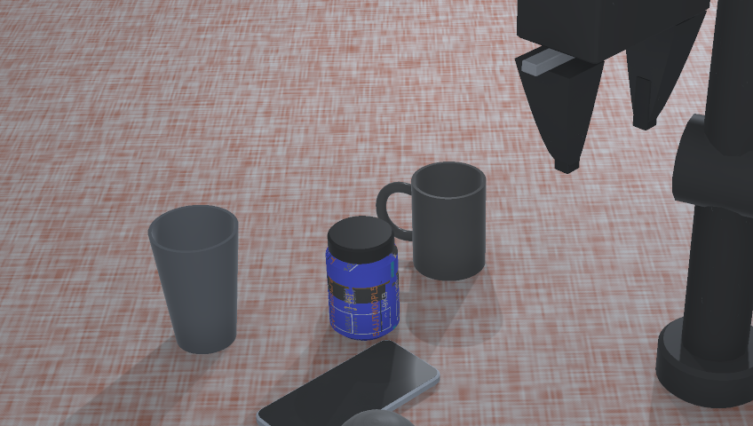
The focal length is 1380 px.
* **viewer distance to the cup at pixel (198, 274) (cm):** 112.1
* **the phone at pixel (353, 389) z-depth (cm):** 111.3
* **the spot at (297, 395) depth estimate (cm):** 110.9
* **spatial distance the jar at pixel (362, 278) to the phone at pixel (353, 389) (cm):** 9.3
